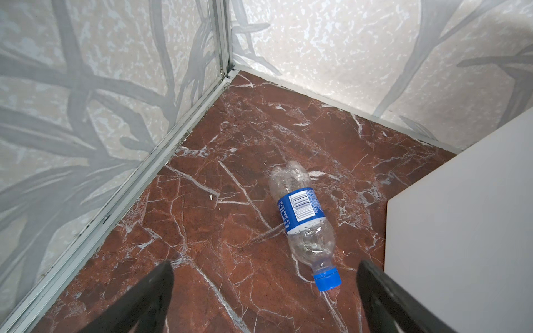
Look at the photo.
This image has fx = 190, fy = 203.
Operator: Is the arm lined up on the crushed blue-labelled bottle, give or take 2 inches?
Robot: No
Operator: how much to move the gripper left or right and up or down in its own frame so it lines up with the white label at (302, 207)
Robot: Right: 2.0 inches; down: 2.6 inches
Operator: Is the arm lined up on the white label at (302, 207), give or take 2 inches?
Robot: No
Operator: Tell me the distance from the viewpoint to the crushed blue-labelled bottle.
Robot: 9.3 inches
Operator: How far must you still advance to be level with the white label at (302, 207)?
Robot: 5.2 inches
